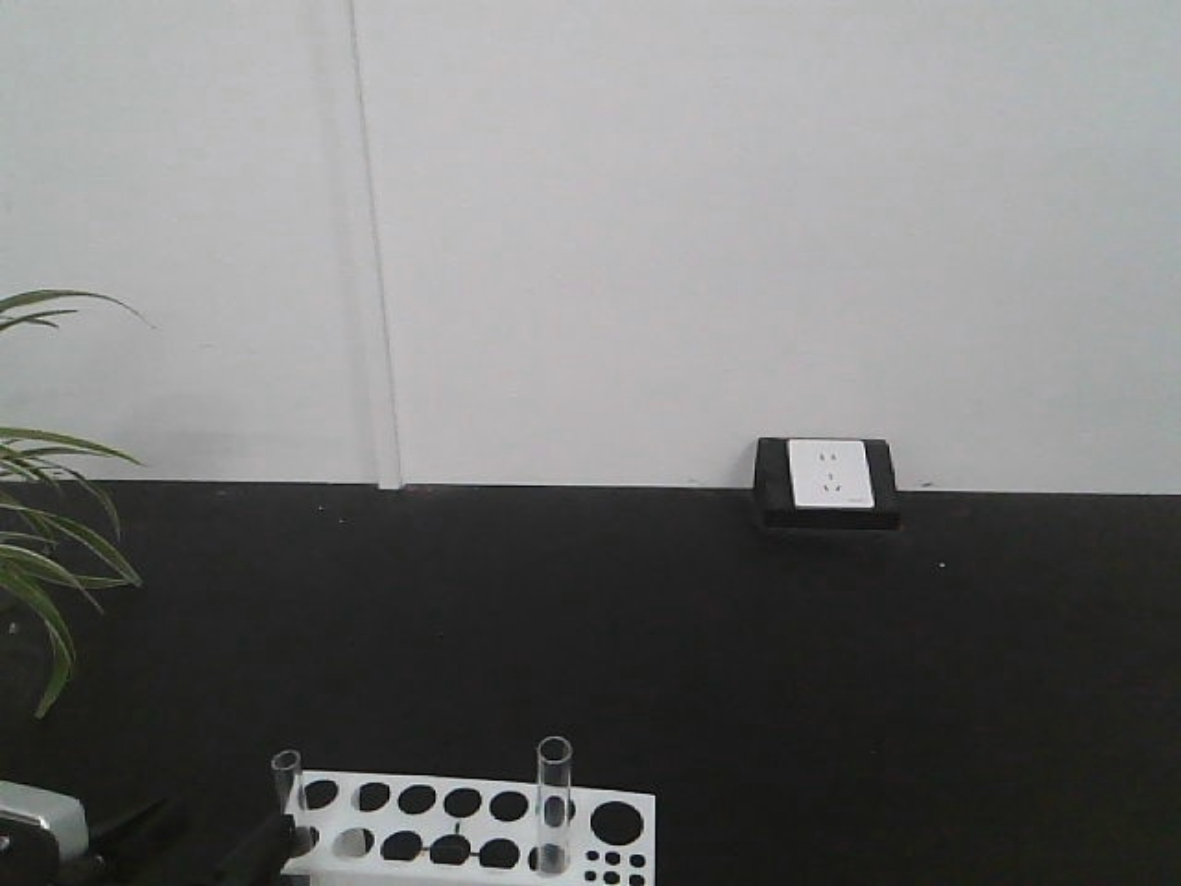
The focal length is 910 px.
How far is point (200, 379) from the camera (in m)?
1.058
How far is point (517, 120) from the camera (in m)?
0.915
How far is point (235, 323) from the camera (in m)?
1.027
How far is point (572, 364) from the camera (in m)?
1.028
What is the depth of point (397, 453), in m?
1.069
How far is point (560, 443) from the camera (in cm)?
107.2
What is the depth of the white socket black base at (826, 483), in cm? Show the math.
Real size ~ 10.4 cm
Edge pixels: (826, 438), (826, 528)
Apparent size = 528 - 438 = 90 px
Depth = focal length * real size / apparent size = 910 * 10.4 / 90 = 105.2 cm
